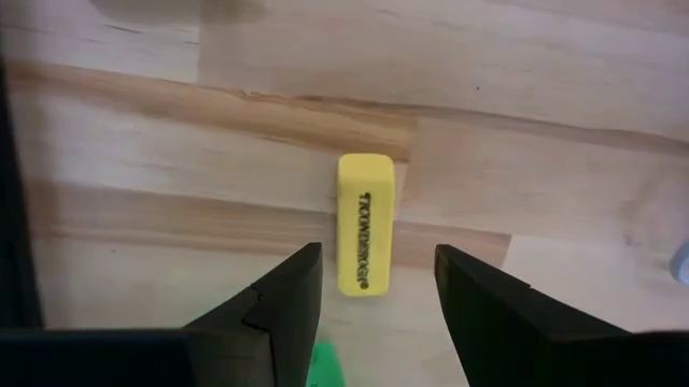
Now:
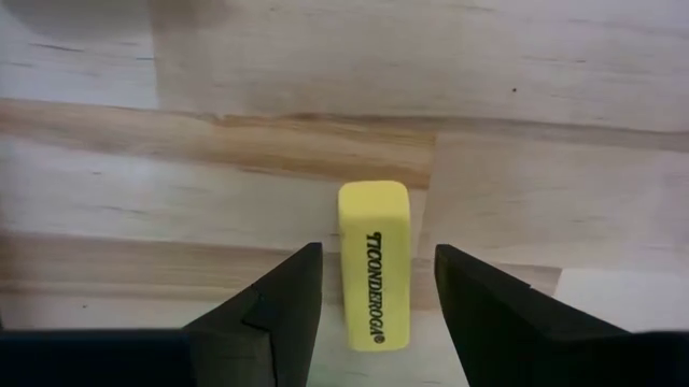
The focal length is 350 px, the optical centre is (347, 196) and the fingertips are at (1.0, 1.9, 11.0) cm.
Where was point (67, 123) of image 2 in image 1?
[120, 90]
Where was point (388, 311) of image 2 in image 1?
[372, 261]
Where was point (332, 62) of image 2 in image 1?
[340, 57]
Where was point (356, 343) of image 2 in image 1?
[345, 288]
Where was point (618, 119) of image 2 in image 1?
[555, 117]
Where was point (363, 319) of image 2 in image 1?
[352, 268]
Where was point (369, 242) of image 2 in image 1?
[361, 201]
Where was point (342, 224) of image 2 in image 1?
[340, 188]
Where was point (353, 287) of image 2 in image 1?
[346, 239]
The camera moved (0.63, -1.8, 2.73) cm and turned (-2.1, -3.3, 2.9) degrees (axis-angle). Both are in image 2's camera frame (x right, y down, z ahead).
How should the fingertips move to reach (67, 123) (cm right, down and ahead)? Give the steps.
Same point in image 1: (120, 90)
Lens distortion: small
Corrected for the turn = (120, 90) rotated by (2.1, 3.3, -2.9) degrees = (140, 91)
Parallax in x = 140 - 67 = 73 px
Pixels from centre = 140 - 347 = -207 px
Depth = (focal length * move right - pixels from centre * move ahead) / parallax = (350 * 0.63 - (-207) * 2.73) / 73 = (220.5 - (-565.11)) / 73 = 785.61 / 73 = 10.8 cm
Right of the camera ~ -8.8 cm
Down from the camera ~ -2.3 cm
From the fingertips = (right, down, depth) - fingertips = (-8.8, -2.3, 10.8) - (1.0, 1.9, 11.0) = (-9.8, -4.2, -0.2) cm
Between the fingers? no
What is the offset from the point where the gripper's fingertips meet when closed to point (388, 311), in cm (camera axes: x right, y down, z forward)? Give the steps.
Same point in image 1: (372, 261)
Lens distortion: small
Corrected for the turn = (372, 261) rotated by (2.1, 3.3, -2.9) degrees = (395, 246)
Parallax in y = 246 - 311 = -65 px
Pixels from centre = 246 - 196 = 50 px
Depth = (focal length * move down - pixels from centre * move ahead) / parallax = (350 * (-1.8) - 50 * 2.73) / (-65) = (-630 - 136.5) / (-65) = -766.5 / (-65) = 11.8 cm
Right of the camera = (x - centre x) * depth / focal length = (388 - 347) * 11.8 / 350 = 1.4 cm
Down from the camera = (y - centre y) * depth / focal length = (311 - 196) * 11.8 / 350 = 3.9 cm
From the fingertips = (right, down, depth) - fingertips = (1.4, 3.9, 11.8) - (1.0, 1.9, 11.0) = (0.4, 2.0, 0.8) cm
Between the fingers? no
